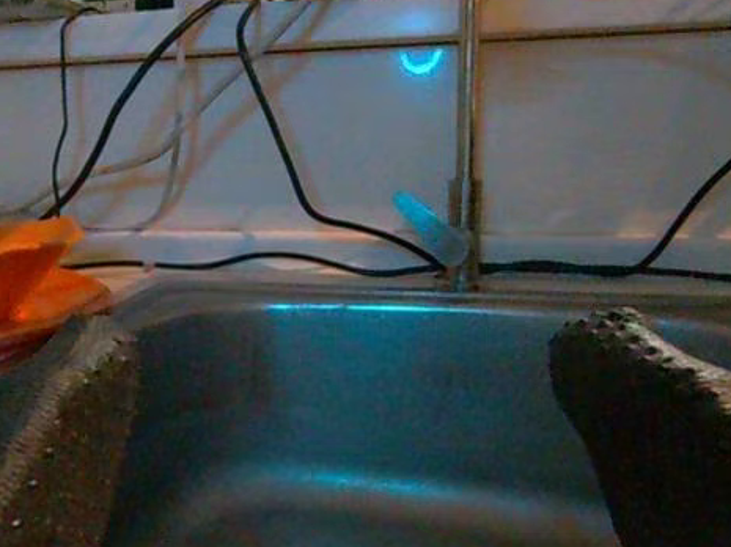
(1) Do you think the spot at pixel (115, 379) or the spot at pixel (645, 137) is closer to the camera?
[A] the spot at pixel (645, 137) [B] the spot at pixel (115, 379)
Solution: [B]
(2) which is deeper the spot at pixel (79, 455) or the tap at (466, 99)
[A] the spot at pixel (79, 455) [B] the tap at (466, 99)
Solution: [B]
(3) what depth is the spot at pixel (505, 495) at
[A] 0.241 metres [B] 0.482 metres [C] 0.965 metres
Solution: [B]
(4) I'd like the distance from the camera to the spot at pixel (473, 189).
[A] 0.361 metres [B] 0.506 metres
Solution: [B]
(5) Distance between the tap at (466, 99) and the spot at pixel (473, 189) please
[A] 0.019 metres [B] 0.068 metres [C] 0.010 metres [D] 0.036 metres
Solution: [B]
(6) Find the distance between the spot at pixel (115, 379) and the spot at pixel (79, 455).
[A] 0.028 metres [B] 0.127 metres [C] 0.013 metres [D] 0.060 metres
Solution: [C]
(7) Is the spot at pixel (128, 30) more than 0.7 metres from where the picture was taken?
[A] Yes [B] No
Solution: [B]
